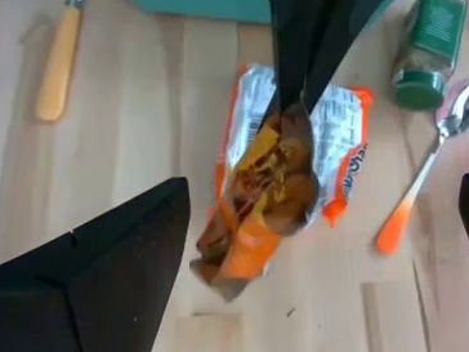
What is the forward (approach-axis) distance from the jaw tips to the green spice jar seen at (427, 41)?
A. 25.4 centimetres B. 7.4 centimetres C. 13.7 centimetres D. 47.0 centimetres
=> A.
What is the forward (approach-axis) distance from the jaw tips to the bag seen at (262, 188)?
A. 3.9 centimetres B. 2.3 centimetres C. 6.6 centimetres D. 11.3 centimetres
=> A.
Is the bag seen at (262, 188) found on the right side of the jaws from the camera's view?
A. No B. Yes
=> A.
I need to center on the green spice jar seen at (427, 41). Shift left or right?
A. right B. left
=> A.
